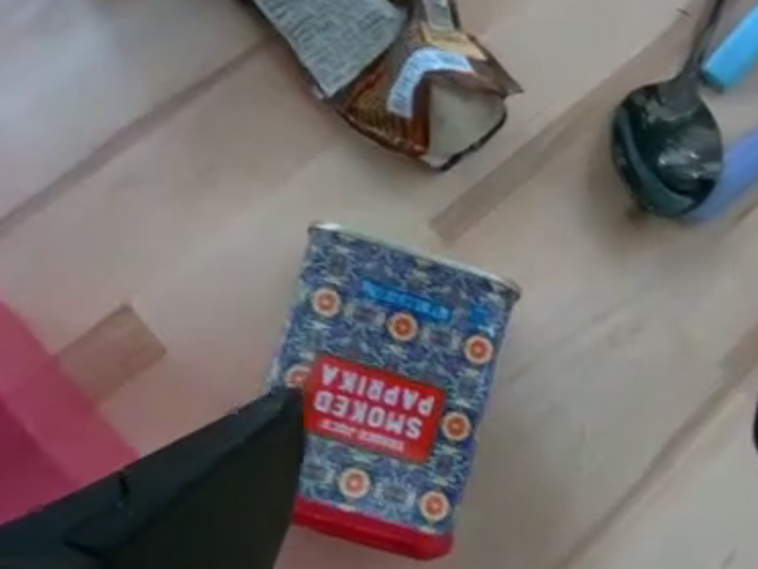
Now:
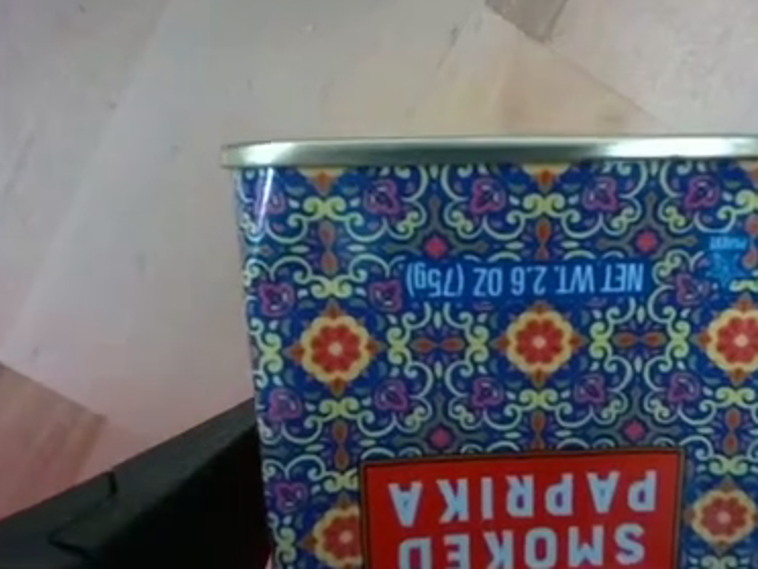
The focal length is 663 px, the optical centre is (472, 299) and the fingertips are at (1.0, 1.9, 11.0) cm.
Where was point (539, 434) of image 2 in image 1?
[391, 365]
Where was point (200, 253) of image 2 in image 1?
[255, 284]
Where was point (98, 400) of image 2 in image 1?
[169, 342]
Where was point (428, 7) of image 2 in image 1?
[402, 214]
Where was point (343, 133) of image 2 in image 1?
[358, 230]
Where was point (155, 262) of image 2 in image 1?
[231, 281]
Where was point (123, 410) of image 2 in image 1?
[178, 351]
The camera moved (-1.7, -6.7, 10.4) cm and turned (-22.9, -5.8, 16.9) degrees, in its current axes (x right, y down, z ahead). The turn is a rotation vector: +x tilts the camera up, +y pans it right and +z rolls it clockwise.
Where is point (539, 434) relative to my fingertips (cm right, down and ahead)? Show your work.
In image 1: (391, 365)
Lens distortion: small
With the camera's turn undone = (391, 365) rotated by (22.9, 5.8, -16.9) degrees = (440, 110)
Shift in y = 110 - 434 = -324 px
Pixels from centre = 110 - 299 = -189 px
Depth = (focal length · move down - pixels from centre · move ahead) / shift = (663 · (-6.7) - (-189) · 10.4) / (-324) = (-4442.1 - (-1965.6)) / (-324) = -2476.5 / (-324) = 7.6 cm
Right of the camera = (x - centre x) · depth / focal length = (539 - 472) · 7.6 / 663 = 0.8 cm
Down from the camera = (y - centre y) · depth / focal length = (434 - 299) · 7.6 / 663 = 1.5 cm
Offset = (right, down, depth) - fingertips = (0.8, 1.5, 7.6) - (1.0, 1.9, 11.0) = (-0.2, -0.4, -3.4) cm
Between the fingers? maybe
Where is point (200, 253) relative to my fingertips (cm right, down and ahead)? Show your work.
In image 1: (255, 284)
Lens distortion: small
With the camera's turn undone = (255, 284) rotated by (22.9, 5.8, -16.9) degrees = (279, 70)
Shift in y = 70 - 253 = -183 px
Pixels from centre = 70 - 299 = -229 px
Depth = (focal length · move down - pixels from centre · move ahead) / shift = (663 · (-6.7) - (-229) · 10.4) / (-183) = (-4442.1 - (-2381.6)) / (-183) = -2060.5 / (-183) = 11.3 cm
Right of the camera = (x - centre x) · depth / focal length = (200 - 472) · 11.3 / 663 = -4.6 cm
Down from the camera = (y - centre y) · depth / focal length = (253 - 299) · 11.3 / 663 = -0.8 cm
Offset = (right, down, depth) - fingertips = (-4.6, -0.8, 11.3) - (1.0, 1.9, 11.0) = (-5.6, -2.7, 0.3) cm
Between the fingers? no
